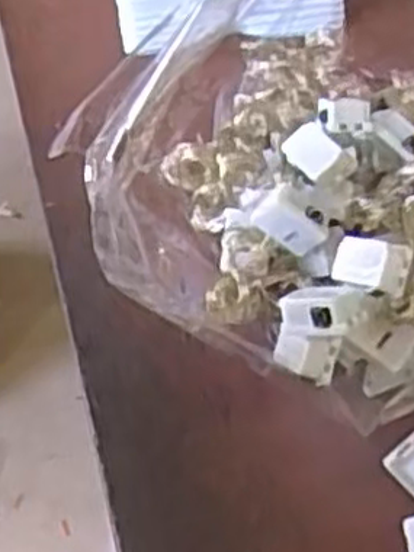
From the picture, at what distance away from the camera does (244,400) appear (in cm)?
39.1

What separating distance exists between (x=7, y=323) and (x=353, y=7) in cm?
95.5

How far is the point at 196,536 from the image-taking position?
1.163 ft

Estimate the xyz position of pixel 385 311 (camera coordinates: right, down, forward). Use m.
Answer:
(0.065, 0.013, 0.357)

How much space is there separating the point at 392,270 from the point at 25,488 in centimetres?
94.4

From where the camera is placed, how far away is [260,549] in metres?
0.347

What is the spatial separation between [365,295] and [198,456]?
8.9 cm

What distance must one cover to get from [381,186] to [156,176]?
0.332ft

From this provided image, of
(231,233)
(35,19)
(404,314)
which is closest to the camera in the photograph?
(404,314)

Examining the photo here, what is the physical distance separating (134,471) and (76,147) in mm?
135

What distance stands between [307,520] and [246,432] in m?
0.044

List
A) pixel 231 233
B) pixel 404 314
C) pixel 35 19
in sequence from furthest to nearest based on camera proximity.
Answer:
1. pixel 35 19
2. pixel 231 233
3. pixel 404 314

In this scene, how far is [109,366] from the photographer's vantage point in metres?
0.411

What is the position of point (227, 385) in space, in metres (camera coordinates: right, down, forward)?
(0.008, 0.044, 0.398)

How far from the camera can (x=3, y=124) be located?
70.51 inches

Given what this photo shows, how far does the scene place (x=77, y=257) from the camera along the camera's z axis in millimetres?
452

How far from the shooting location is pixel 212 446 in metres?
0.378

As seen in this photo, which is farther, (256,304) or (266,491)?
(256,304)

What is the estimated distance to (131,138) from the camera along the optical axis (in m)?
0.404

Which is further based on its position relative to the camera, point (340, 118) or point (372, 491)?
point (340, 118)

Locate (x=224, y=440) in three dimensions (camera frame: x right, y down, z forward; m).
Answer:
(0.006, 0.063, 0.380)

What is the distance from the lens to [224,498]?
36.3cm

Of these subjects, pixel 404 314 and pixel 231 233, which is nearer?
pixel 404 314
